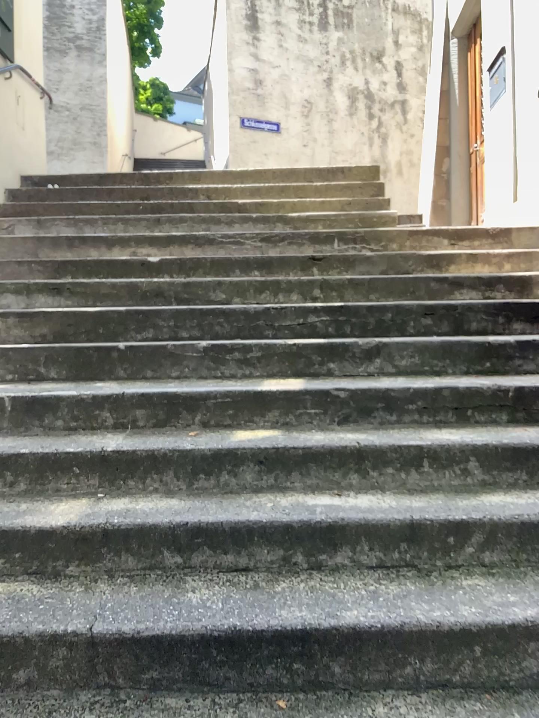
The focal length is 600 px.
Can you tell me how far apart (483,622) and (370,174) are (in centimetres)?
395

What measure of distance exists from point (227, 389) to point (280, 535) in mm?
832

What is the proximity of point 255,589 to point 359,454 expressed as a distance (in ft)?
2.15

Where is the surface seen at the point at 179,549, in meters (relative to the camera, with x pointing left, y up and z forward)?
(0.26, -0.56, 1.75)

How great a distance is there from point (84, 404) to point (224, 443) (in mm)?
654

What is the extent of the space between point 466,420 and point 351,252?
5.29ft

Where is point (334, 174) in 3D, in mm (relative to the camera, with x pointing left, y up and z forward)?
(-506, 1460, 4812)

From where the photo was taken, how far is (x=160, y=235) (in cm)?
388

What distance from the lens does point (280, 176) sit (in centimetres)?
485

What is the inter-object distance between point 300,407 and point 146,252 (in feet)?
5.74

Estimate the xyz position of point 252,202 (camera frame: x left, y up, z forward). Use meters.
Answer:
(0.13, 1.14, 4.44)

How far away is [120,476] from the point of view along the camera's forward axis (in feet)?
6.73

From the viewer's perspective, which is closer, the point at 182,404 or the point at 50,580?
the point at 50,580

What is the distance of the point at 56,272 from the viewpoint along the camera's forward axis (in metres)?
3.46

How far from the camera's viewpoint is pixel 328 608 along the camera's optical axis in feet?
4.94

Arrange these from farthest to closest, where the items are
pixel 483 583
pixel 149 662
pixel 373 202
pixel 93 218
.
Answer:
pixel 373 202
pixel 93 218
pixel 483 583
pixel 149 662

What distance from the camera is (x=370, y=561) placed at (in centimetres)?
172

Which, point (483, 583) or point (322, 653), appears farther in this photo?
point (483, 583)

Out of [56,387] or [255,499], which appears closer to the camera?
[255,499]

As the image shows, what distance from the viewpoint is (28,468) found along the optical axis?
2078 millimetres

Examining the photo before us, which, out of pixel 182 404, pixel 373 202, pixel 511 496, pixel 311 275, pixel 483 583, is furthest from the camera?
pixel 373 202

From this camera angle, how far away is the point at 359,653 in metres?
1.45

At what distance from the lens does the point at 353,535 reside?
1785 mm
